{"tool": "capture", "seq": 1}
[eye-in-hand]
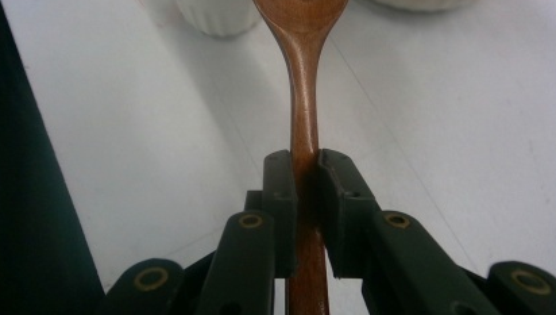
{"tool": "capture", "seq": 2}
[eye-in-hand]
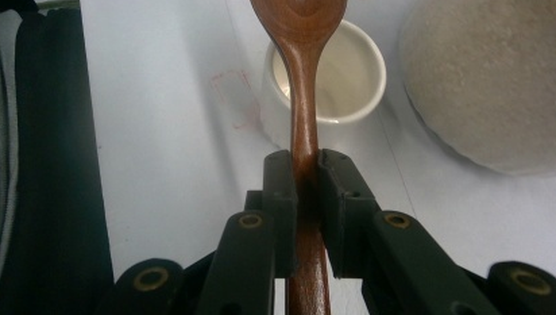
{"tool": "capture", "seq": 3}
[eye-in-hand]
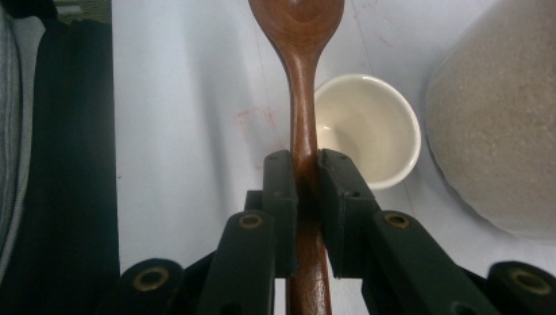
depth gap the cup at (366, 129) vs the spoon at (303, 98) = 9 cm
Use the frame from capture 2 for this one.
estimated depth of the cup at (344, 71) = 18 cm
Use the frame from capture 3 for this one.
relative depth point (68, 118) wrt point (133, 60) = 5 cm
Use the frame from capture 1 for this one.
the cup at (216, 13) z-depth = 18 cm
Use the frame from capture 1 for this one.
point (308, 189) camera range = 9 cm
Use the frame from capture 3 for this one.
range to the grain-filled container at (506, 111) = 15 cm
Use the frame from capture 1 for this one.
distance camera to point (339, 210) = 7 cm
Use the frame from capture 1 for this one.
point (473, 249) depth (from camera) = 18 cm
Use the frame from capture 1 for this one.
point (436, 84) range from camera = 21 cm
